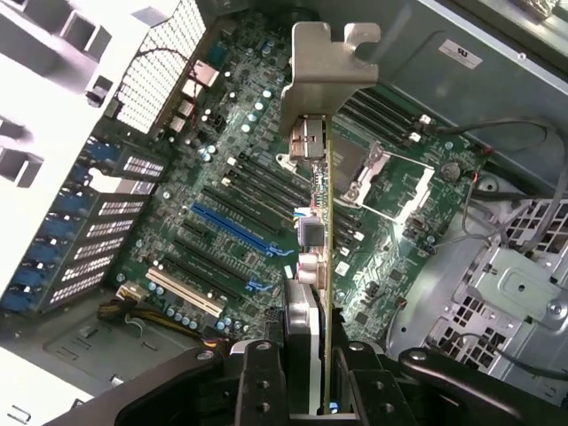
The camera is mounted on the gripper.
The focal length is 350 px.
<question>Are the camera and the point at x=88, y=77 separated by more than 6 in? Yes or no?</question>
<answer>Yes.</answer>
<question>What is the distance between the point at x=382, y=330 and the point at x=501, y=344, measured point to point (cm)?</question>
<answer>Roughly 11.1 cm.</answer>
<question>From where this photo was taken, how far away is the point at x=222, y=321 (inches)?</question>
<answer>Roughly 14.5 in.</answer>
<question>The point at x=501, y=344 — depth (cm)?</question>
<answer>Roughly 30.7 cm.</answer>
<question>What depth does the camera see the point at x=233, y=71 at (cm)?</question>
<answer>Roughly 35.9 cm.</answer>
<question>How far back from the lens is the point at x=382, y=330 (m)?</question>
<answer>Roughly 0.376 m.</answer>
